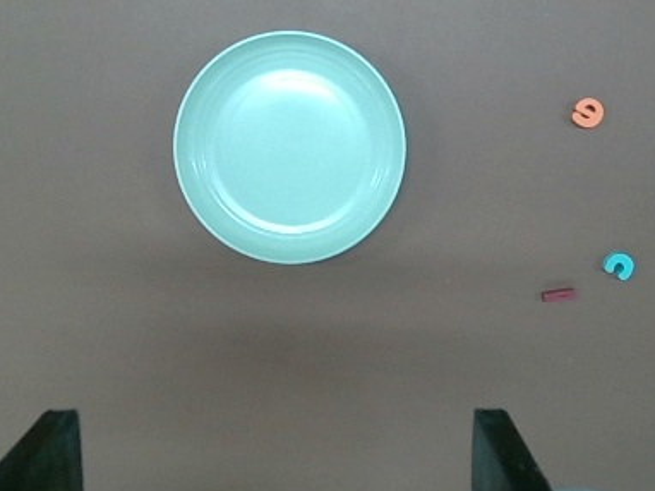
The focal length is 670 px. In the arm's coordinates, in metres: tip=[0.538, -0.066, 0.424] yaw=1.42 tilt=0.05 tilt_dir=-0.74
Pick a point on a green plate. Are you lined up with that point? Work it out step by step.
Green plate: pixel (290, 139)
Spot straight below the gripper: (323, 180)
Offset right in the picture ≈ -0.028 m
Offset up in the picture ≈ 0.036 m
Picture right, in the arm's axes = (cos(yaw), sin(yaw)) = (cos(1.42), sin(1.42)) = (0.150, 0.989)
Picture up, in the arm's axes = (-sin(yaw), cos(yaw)) = (-0.989, 0.150)
Move = offset right × picture right + offset up × picture up = -0.028 × (0.150, 0.989) + 0.036 × (-0.989, 0.150) = (-0.040, -0.022) m
New position = tip + move = (0.538, -0.066) + (-0.040, -0.022) = (0.498, -0.088) m
Distance to move = √((-0.040)² + (-0.022)²) = 0.046 m
Lined up (within 0.02 m)? 0.046 ≥ 0.02, so no
